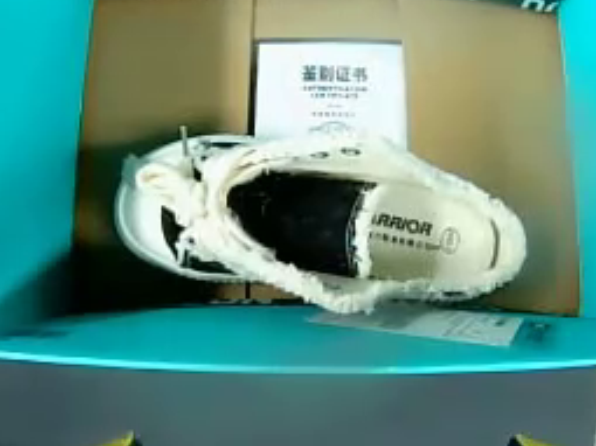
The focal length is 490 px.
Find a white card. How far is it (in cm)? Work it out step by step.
Position in the image: (309, 82)
Opposite edges: (256, 91), (406, 94)
Size in the image = sqrt((406 - 256)^2 + (94 - 91)^2) = 150 px
Physical size: about 11.1 cm
Depth = focal length * physical size / size in the image = 490 * 11.1 / 150 = 36.3 cm
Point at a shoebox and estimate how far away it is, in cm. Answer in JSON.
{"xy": [543, 33], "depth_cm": 33.9}
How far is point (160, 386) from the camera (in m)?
0.348
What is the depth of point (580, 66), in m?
0.316
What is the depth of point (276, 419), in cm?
34.9
